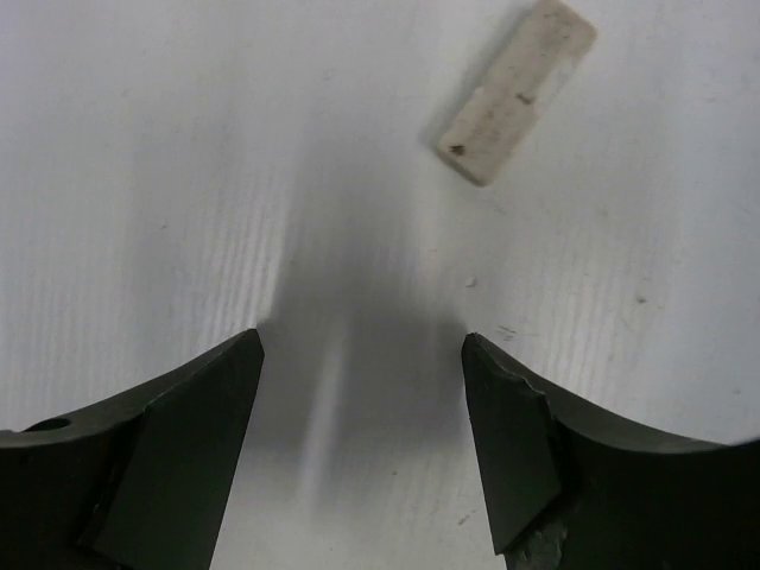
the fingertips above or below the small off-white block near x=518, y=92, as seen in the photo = below
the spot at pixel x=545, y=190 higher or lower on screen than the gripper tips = higher
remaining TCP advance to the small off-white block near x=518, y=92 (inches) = 2.2
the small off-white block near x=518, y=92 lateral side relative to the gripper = right
